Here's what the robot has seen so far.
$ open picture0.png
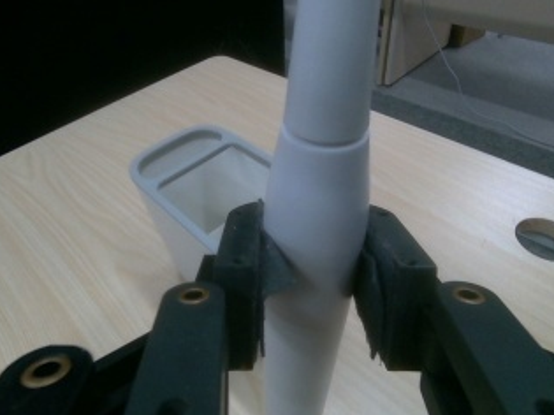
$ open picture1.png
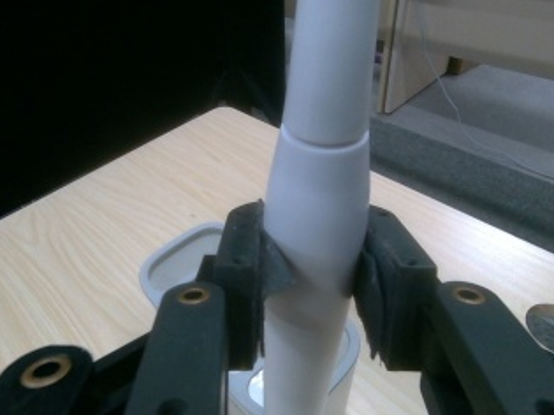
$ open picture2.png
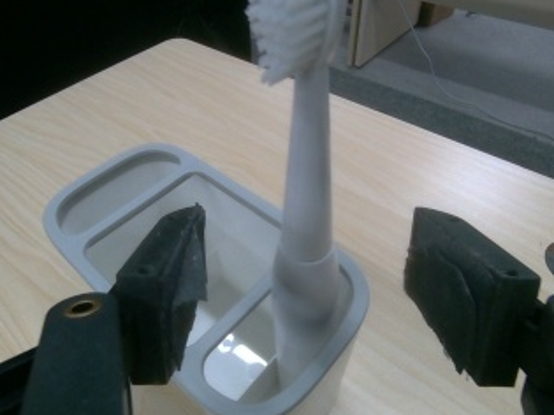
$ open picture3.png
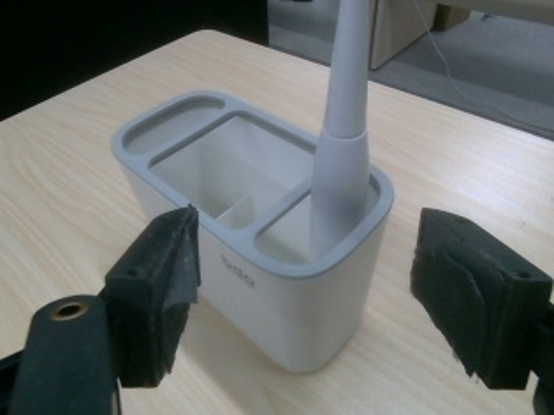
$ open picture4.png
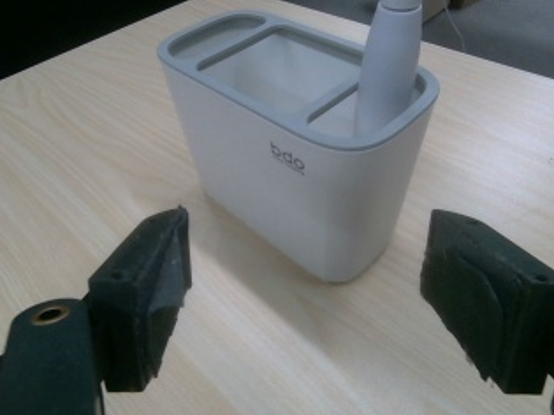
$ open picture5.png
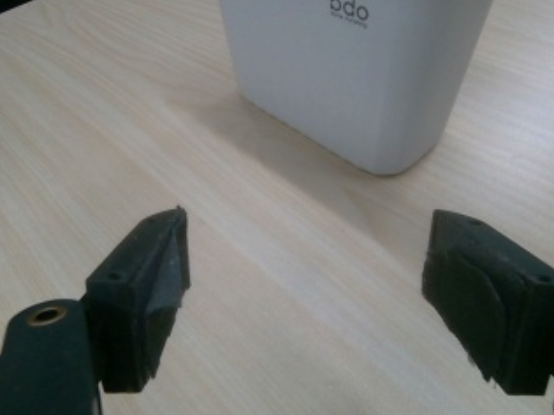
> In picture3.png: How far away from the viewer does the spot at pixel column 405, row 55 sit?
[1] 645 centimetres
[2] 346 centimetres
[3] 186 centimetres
3
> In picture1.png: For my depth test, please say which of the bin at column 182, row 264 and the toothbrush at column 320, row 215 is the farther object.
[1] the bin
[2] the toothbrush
1
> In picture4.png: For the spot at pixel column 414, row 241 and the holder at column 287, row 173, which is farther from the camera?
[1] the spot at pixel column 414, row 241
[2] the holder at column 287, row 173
1
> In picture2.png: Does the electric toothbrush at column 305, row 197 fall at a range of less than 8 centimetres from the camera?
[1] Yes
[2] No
2
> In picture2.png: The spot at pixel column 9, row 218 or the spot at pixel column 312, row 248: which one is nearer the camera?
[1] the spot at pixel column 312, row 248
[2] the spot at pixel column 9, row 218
1
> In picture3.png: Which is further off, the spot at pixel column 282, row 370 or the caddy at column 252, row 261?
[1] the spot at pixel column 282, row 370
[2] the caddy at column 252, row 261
1
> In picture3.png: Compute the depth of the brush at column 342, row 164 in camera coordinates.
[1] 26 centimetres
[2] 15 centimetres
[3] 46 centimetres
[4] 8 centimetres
2
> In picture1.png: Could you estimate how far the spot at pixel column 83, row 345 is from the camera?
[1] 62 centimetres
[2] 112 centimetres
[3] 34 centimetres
3
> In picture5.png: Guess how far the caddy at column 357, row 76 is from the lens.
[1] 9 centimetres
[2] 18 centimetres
2
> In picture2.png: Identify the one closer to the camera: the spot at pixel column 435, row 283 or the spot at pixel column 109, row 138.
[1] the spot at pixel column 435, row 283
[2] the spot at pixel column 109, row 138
1
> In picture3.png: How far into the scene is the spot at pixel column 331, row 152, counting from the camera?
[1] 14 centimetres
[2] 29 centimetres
1
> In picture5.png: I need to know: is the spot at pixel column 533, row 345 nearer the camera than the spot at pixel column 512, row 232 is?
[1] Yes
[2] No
1
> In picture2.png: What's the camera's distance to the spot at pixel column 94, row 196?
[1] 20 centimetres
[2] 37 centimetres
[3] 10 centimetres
1
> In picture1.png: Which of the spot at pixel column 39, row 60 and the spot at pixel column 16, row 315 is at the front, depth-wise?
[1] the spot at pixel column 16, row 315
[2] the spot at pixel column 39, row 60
1
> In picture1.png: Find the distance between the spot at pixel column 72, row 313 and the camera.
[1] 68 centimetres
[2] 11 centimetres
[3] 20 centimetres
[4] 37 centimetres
4
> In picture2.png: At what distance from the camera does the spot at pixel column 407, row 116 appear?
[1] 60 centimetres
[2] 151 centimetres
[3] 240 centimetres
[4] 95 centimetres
2
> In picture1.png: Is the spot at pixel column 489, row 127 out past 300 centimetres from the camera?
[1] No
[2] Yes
1
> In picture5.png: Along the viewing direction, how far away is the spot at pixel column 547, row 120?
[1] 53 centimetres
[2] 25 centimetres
2
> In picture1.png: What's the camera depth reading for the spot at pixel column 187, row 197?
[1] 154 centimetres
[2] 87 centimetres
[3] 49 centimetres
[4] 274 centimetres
3
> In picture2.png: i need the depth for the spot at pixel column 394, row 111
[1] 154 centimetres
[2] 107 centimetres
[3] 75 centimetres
1
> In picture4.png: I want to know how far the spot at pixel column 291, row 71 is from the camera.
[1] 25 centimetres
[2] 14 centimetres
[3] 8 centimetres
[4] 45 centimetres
1
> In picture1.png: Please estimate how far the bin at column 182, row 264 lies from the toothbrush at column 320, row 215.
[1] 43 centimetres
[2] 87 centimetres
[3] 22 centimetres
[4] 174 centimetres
3
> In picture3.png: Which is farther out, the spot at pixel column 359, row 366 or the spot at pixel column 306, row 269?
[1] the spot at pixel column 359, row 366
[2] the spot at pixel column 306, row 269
1
